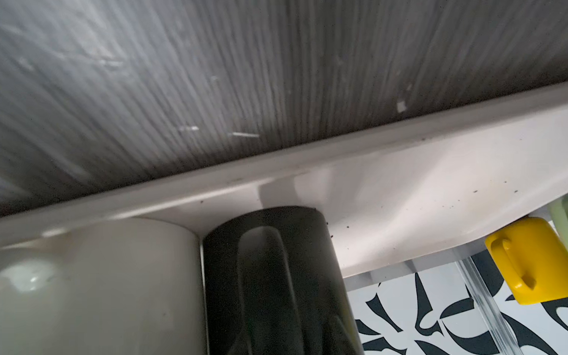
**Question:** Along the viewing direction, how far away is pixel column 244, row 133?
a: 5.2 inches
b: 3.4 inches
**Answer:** b: 3.4 inches

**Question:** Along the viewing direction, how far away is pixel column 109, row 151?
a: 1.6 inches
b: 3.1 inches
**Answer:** b: 3.1 inches

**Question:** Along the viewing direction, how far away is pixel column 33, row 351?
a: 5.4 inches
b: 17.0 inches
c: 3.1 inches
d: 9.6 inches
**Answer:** c: 3.1 inches

